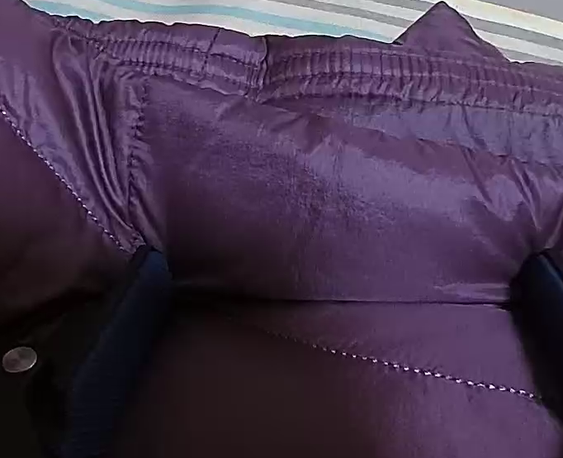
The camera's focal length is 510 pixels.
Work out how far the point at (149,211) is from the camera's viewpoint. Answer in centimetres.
11.2 cm, roughly.
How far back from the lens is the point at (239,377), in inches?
It's about 3.8 in away.
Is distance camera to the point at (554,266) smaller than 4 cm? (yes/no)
no
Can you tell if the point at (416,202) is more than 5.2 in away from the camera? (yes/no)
no
